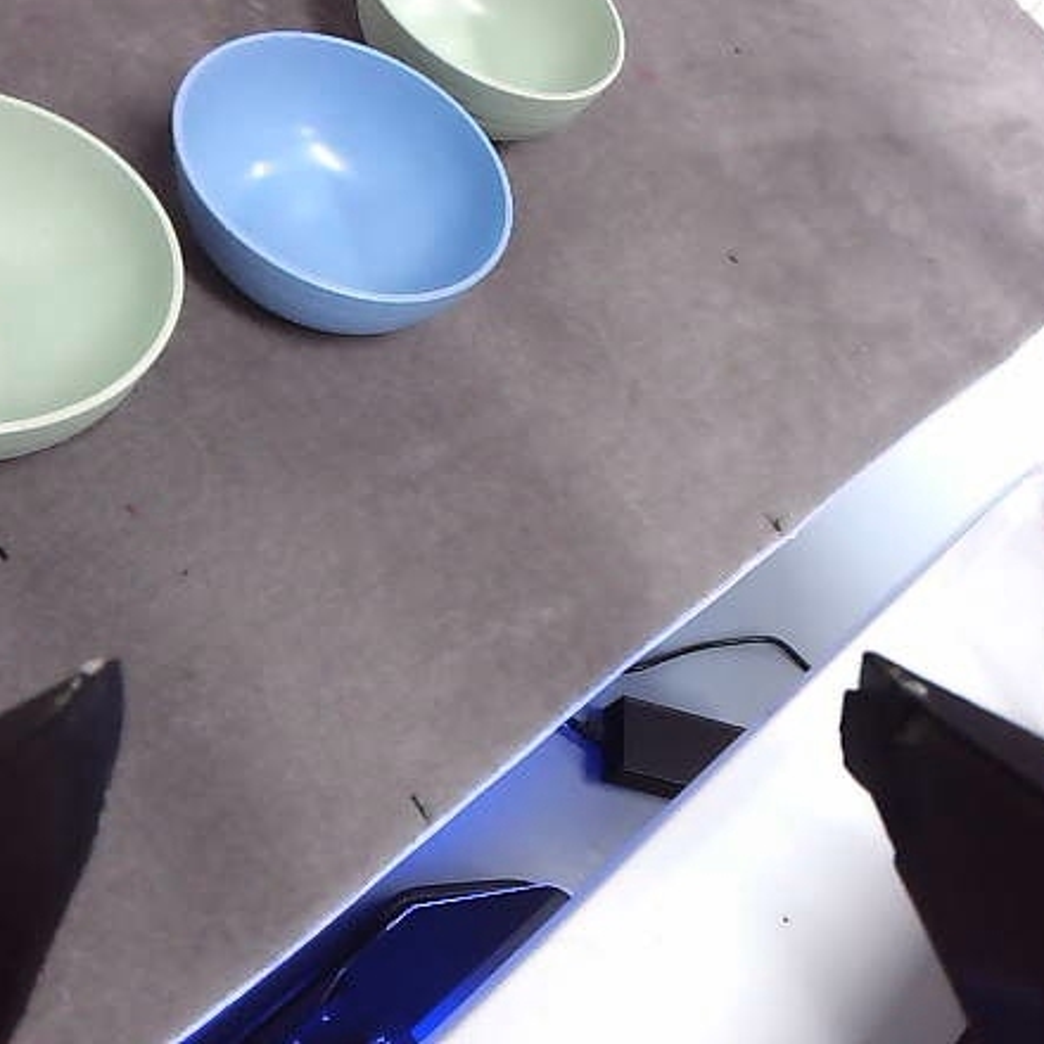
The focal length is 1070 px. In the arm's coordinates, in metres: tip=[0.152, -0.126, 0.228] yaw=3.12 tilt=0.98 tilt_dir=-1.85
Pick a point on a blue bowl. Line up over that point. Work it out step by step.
Blue bowl: at (335, 176)
Where the gripper would land: (205, 974)
Error right in the picture ≈ 0.008 m
Error up in the picture ≈ 0.322 m
Picture right, in the arm's axes = (cos(yaw), sin(yaw)) = (cos(3.12), sin(3.12)) = (-1.000, 0.022)
Picture up, in the arm's axes = (-sin(yaw), cos(yaw)) = (-0.022, -1.000)
Move = error right · picture right + error up · picture up = 0.008 · (-1.000, 0.022) + 0.322 · (-0.022, -1.000) = (-0.015, -0.322) m
Target = tip + move = (0.152, -0.126) + (-0.015, -0.322) = (0.137, -0.448) m
Length of the move = √((-0.015)² + (-0.322)²) = 0.322 m
Lined up already (within 0.02 m)? 0.322 ≥ 0.02, so no
